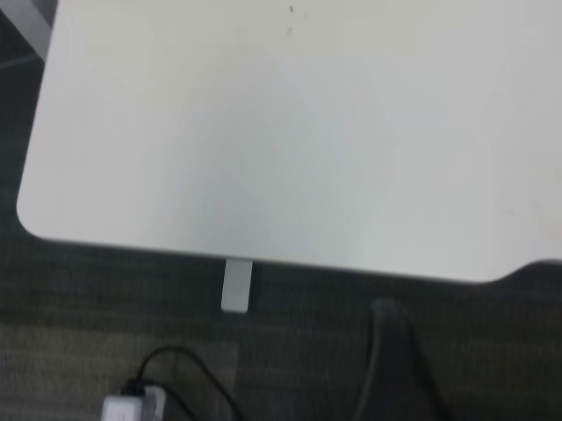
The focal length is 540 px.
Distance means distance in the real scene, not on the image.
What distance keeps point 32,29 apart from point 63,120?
0.162 m

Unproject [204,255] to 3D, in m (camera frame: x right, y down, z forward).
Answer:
(-0.072, 0.034, 0.468)

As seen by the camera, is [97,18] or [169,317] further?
[169,317]

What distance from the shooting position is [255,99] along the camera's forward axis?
49.0cm

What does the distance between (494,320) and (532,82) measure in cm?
77.0

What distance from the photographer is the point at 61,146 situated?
0.481 meters

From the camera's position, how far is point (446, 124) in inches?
19.01

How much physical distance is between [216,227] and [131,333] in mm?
811

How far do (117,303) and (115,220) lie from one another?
0.794 metres

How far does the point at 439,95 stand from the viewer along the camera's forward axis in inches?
19.26

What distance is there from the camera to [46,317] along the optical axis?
3.925ft

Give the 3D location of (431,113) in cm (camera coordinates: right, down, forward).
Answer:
(13.0, -9.3, 48.5)

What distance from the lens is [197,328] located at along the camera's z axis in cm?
118.3

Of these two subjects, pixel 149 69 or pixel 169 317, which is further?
pixel 169 317

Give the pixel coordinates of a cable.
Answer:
[203,365]

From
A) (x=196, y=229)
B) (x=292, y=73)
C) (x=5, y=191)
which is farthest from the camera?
(x=5, y=191)

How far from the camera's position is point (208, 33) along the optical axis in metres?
0.505

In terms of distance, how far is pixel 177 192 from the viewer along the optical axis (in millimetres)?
471
